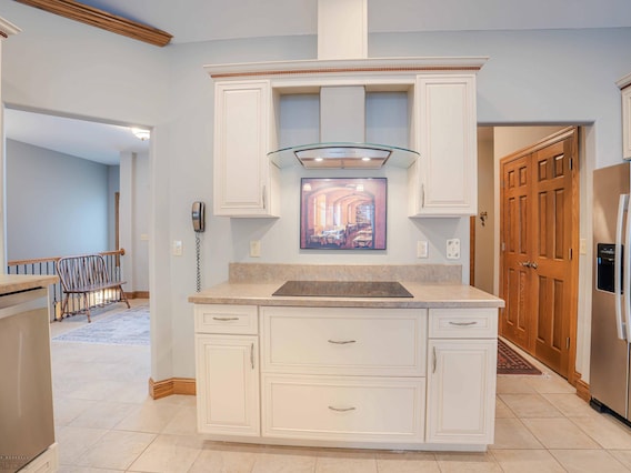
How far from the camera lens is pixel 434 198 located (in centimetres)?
211

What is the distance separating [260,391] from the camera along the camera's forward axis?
1889mm

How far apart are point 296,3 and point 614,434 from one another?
11.7 feet

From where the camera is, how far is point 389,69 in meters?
2.10

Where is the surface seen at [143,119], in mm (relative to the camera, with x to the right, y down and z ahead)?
(-1338, -915, 2503)

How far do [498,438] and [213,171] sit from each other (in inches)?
103

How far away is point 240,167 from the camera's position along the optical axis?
2201 millimetres

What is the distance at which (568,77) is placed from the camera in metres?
2.39

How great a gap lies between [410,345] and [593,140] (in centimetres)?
215

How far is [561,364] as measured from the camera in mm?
2830

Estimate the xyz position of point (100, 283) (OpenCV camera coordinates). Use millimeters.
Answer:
(-3536, 777, 5289)

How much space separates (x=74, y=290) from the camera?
4.68 m

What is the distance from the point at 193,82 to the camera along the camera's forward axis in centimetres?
258

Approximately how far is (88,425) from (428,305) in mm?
2391

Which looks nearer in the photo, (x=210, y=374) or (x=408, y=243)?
(x=210, y=374)

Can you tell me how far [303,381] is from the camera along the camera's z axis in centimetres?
187

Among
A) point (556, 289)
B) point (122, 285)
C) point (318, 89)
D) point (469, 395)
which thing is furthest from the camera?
point (122, 285)

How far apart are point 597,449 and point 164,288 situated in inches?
122

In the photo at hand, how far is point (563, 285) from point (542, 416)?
1.19 metres

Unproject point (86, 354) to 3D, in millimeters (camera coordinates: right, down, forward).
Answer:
(-2438, 1258, 3419)

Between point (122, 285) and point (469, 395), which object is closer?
point (469, 395)

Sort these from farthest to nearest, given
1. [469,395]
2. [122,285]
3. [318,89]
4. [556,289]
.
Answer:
1. [122,285]
2. [556,289]
3. [318,89]
4. [469,395]

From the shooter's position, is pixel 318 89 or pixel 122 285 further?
pixel 122 285
